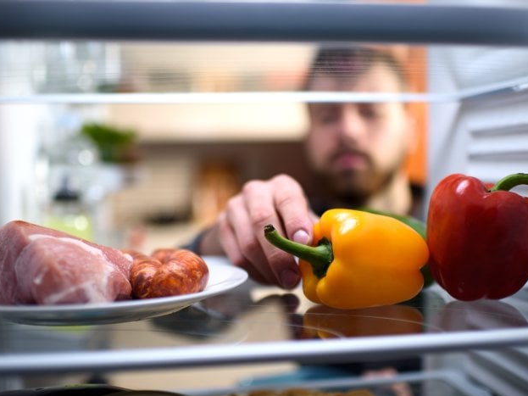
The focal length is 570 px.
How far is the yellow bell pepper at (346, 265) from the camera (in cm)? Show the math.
Opposite edges: (275, 247), (415, 230)
Physical size ≈ 16.1 cm
Size in pixels = √((415 − 275)² + (247 − 230)²) = 141 px
Depth = focal length × physical size / size in pixels = 570 × 16.1 / 141 = 65.1 cm
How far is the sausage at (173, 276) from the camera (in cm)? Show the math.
Opposite edges: (129, 277), (208, 269)
Physical size ≈ 8.3 cm
Size in pixels = √((208 − 129)² + (277 − 269)²) = 79 px
Depth = focal length × physical size / size in pixels = 570 × 8.3 / 79 = 59.9 cm
